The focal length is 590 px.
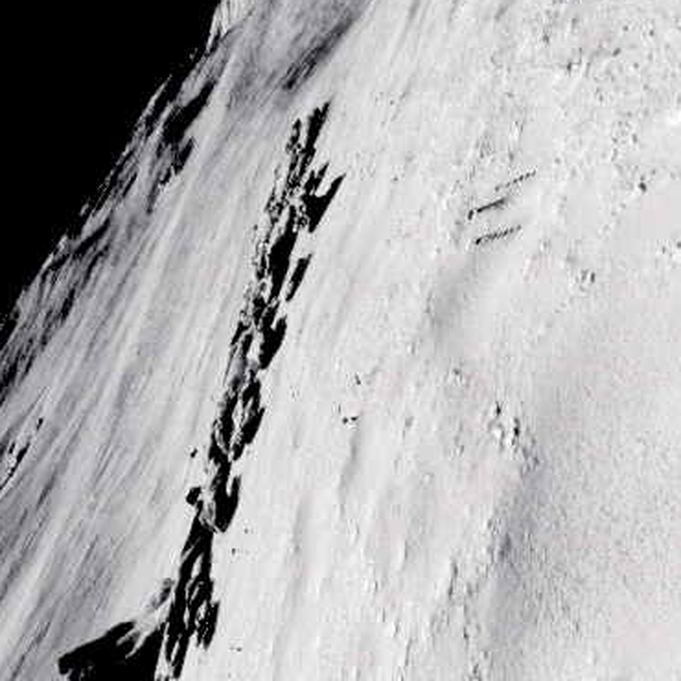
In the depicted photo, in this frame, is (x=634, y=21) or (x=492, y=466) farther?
(x=634, y=21)

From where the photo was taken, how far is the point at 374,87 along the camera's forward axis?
1106 centimetres

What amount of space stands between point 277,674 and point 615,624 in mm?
3157

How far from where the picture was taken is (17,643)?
27.7 m

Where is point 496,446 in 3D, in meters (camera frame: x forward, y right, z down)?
(2.53, 0.62, 0.43)

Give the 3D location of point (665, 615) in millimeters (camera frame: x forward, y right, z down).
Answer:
(1554, 769, 666)

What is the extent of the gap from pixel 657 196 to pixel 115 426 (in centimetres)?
4210

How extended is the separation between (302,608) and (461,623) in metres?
2.09

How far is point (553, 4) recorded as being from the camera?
408 centimetres

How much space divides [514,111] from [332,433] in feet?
8.62

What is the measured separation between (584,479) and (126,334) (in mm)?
68108

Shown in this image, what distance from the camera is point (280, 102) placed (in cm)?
4483

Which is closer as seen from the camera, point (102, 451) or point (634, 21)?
point (634, 21)

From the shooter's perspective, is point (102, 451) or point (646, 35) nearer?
point (646, 35)

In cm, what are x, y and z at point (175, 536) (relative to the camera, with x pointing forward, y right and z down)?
(1806, -528, 620)

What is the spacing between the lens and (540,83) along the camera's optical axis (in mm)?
3722

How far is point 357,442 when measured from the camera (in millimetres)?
4071

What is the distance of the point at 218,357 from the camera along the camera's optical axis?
2446 cm

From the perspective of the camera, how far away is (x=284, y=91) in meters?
49.0

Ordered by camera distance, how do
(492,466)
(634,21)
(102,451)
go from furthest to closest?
(102,451)
(634,21)
(492,466)

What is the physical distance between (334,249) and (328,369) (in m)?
2.84

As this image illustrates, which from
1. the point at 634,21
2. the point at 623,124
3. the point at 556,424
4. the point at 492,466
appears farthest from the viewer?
the point at 634,21

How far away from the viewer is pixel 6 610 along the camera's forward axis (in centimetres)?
3877
